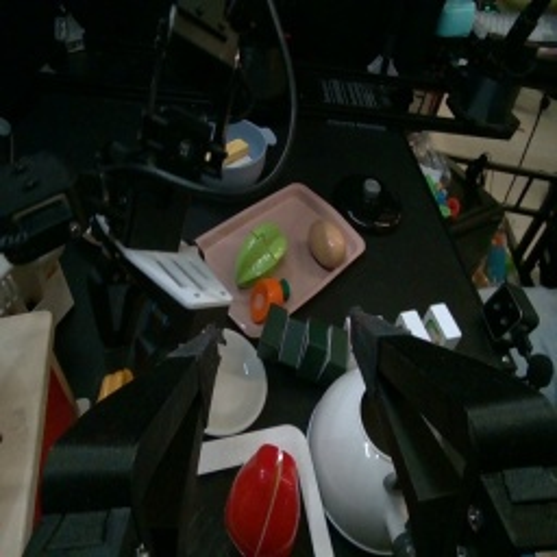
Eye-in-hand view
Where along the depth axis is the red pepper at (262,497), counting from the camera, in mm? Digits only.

190

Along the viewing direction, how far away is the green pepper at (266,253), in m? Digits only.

0.373

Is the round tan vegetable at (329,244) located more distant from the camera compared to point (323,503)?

Yes.

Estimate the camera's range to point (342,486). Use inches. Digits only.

9.6

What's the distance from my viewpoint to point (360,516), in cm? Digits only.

23.7

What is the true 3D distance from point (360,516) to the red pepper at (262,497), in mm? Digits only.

87

